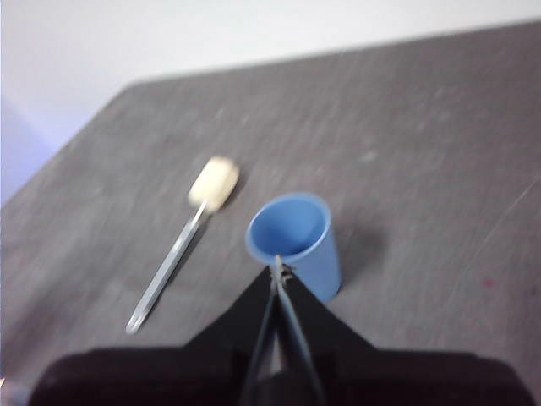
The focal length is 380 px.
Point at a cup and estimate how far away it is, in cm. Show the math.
Location: (290, 227)
Opposite edges: (259, 210), (338, 261)
Apparent size = √((338 - 259)² + (261 - 210)²) = 94 px
True size ≈ 9.6 cm
Distance from the camera = focal length · true size / apparent size = 380 · 9.6 / 94 = 38.8 cm
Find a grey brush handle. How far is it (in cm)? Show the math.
Location: (150, 295)
Opposite edges: (128, 333), (204, 202)
Apparent size = √((204 - 128)² + (333 - 202)²) = 151 px
True size ≈ 20.0 cm
Distance from the camera = focal length · true size / apparent size = 380 · 20.0 / 151 = 50.3 cm
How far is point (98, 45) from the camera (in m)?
0.970
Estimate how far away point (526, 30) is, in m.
0.609
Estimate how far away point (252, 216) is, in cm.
54.3
